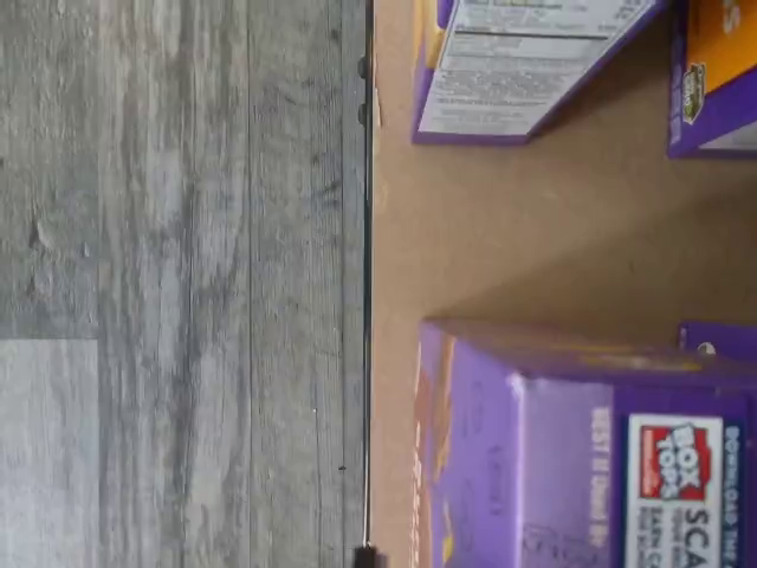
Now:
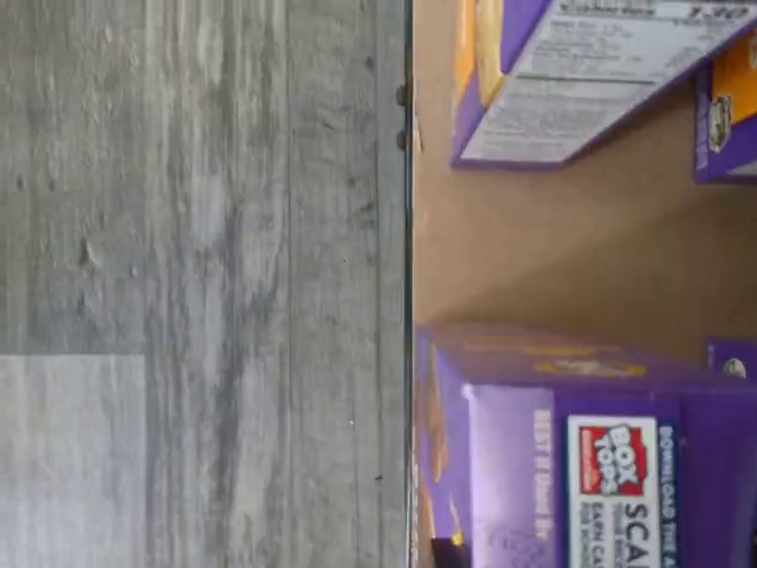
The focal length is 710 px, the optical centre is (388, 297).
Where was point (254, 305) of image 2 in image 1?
[213, 288]
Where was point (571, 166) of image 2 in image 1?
[539, 140]
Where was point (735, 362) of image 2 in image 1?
[706, 346]
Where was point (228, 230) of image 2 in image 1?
[186, 209]
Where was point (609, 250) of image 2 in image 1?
[577, 230]
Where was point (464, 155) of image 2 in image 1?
[421, 128]
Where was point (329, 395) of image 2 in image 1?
[290, 382]
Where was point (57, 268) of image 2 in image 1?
[6, 248]
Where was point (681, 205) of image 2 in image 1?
[653, 183]
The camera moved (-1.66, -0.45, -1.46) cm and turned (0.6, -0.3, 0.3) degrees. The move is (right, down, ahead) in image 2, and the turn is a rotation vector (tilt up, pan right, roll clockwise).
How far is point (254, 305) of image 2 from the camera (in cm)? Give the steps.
Same point in image 1: (213, 288)
Lens distortion: small
With the camera's turn undone = (213, 288) rotated by (-0.6, 0.3, -0.3) degrees = (217, 296)
Shift in x = 217 - 254 = -37 px
Pixels from centre = 217 - 388 = -171 px
Depth = (focal length * move right - pixels from centre * move ahead) / shift = (710 * (-1.66) - (-171) * (-1.46)) / (-37) = (-1178.6 - 249.66) / (-37) = -1428.26 / (-37) = 38.6 cm
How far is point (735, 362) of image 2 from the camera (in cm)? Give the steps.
Same point in image 1: (706, 346)
Lens distortion: small
With the camera's turn undone = (706, 346) rotated by (-0.6, 0.3, -0.3) degrees = (711, 352)
Shift in x = 711 - 735 = -24 px
Pixels from centre = 711 - 388 = 323 px
Depth = (focal length * move right - pixels from centre * move ahead) / shift = (710 * (-1.66) - 323 * (-1.46)) / (-24) = (-1178.6 - (-471.58)) / (-24) = -707.02 / (-24) = 29.5 cm
